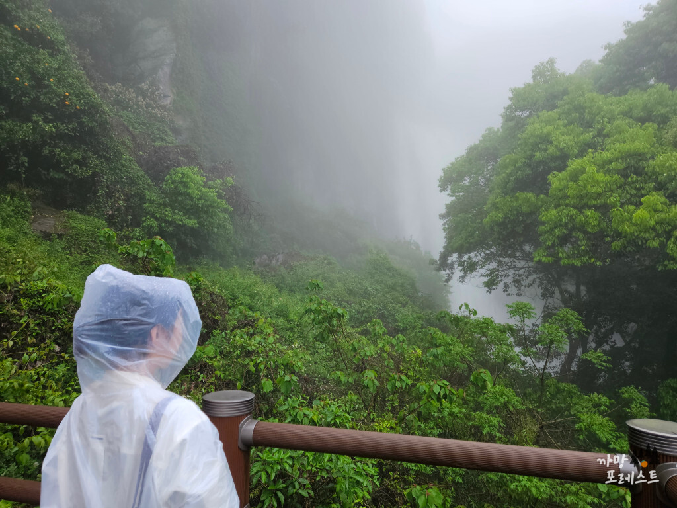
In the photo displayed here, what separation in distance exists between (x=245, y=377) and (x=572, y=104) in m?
10.0

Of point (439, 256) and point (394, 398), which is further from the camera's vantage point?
point (439, 256)

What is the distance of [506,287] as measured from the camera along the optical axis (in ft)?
35.0

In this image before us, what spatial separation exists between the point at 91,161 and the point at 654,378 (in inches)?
488

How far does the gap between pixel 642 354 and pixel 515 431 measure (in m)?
6.10

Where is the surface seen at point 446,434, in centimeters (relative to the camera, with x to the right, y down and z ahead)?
(116, 194, 409)

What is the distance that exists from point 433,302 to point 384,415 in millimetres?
10065

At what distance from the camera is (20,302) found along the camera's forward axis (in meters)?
3.25

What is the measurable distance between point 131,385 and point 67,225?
7.19m

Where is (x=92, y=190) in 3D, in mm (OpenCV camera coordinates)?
(-4869, -1261, 7512)

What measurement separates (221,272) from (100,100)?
4411 millimetres

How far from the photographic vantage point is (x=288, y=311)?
7332mm

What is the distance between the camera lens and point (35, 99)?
6.90 m

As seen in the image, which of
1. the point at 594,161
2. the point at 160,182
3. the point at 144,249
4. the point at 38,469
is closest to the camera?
the point at 38,469

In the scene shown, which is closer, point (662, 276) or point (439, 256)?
point (662, 276)

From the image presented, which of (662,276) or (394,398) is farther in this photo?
(662,276)

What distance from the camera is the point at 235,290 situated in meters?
7.51

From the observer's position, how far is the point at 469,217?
11.4 meters

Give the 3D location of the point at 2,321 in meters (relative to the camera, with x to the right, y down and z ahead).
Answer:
(-2.77, 0.55, 3.13)

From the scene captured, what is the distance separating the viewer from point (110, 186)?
7.86 metres

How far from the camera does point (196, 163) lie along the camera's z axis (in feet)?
34.7

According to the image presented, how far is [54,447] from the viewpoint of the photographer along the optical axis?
762mm

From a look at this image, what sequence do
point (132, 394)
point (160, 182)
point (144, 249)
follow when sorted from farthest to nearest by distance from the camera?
point (160, 182) > point (144, 249) > point (132, 394)
